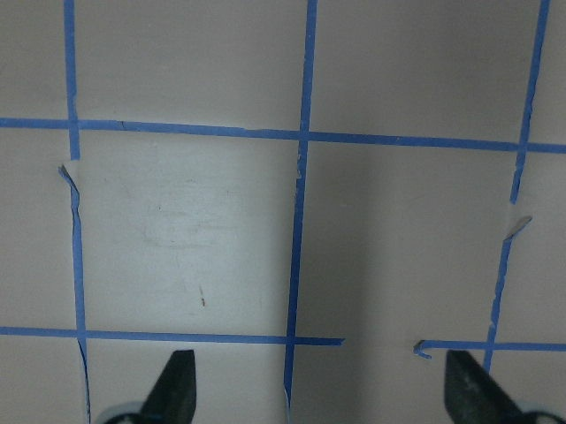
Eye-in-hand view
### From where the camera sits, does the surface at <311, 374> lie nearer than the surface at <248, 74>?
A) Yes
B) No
B

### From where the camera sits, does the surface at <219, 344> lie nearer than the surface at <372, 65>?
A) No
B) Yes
A

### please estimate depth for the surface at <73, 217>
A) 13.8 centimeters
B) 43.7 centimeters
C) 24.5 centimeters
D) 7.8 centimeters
B

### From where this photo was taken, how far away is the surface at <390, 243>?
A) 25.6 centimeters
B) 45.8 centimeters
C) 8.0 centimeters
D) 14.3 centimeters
B

